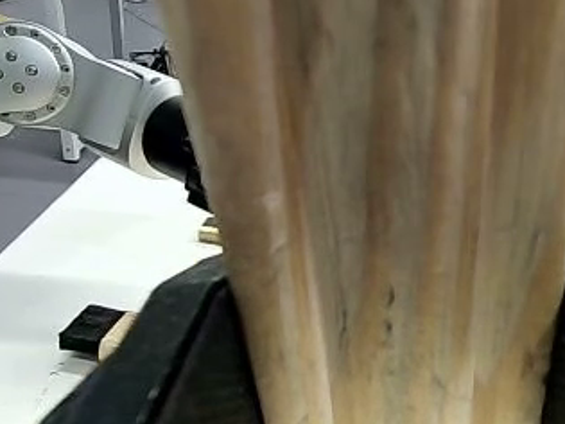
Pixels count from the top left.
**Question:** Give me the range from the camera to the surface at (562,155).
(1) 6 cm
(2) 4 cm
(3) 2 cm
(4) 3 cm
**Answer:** 1

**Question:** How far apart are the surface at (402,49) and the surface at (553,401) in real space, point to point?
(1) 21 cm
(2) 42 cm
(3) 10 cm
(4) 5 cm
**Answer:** 4

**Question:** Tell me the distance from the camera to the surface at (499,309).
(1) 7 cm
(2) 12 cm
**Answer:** 1

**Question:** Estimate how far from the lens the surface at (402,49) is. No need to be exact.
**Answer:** 6 cm.

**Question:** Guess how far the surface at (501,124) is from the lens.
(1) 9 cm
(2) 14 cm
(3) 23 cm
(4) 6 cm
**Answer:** 4

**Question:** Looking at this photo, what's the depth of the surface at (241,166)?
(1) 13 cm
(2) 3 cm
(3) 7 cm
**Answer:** 3

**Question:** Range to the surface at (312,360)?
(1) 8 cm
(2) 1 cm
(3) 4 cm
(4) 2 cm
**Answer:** 1

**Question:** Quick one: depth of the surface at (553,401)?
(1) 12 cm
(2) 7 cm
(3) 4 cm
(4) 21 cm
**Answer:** 2

